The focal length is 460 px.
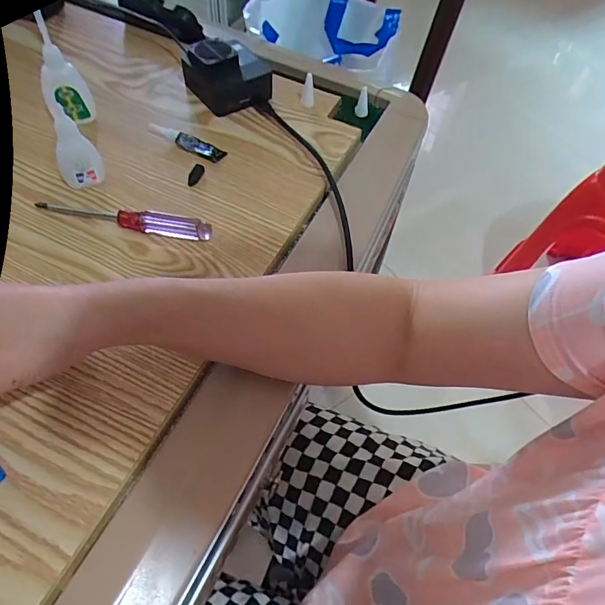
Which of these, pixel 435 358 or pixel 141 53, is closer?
pixel 435 358

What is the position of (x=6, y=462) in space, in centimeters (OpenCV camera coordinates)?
(-18.5, 10.0, 28.4)

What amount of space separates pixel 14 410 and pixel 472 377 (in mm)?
309

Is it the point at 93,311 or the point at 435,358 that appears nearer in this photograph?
the point at 93,311

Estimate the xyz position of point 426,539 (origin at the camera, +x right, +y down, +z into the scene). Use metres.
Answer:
(0.095, 0.181, 0.347)

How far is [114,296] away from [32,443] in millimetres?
119

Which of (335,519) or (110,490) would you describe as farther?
(335,519)

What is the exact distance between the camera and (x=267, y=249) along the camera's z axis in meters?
0.392

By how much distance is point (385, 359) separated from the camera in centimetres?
31.1

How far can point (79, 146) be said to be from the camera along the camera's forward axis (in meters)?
0.389

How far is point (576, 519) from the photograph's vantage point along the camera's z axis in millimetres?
231

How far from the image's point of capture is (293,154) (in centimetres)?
45.9

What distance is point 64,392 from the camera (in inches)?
12.26

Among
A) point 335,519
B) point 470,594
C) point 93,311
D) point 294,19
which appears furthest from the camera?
point 294,19

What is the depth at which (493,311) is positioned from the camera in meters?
0.300

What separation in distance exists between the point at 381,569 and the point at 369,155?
440mm

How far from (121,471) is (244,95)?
0.381 m

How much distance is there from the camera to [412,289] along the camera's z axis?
33.3 centimetres

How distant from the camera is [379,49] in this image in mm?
799

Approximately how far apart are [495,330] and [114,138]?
399mm

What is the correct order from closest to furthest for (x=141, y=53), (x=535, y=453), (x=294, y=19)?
(x=535, y=453) < (x=141, y=53) < (x=294, y=19)

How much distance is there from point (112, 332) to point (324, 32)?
0.699 meters

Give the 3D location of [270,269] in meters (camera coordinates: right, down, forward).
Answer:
(-0.027, -0.028, 0.388)
